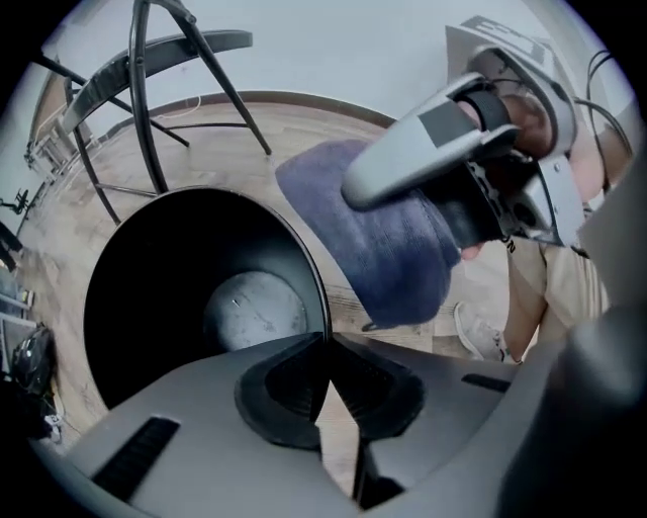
pixel <430, 326> depth (from camera)	343 millimetres
pixel <201, 165> depth (from camera)	420 millimetres
pixel <375, 177> depth (from camera)	88 millimetres
pixel <446, 239> depth (from camera)	93 millimetres
pixel <457, 274> depth (from camera)	426 millimetres
pixel <306, 175> depth (from camera)	114 millimetres
sensor-to-pixel <241, 133> distance	524 millimetres
3D distance between pixel <446, 239> and pixel <457, 274>	506 millimetres
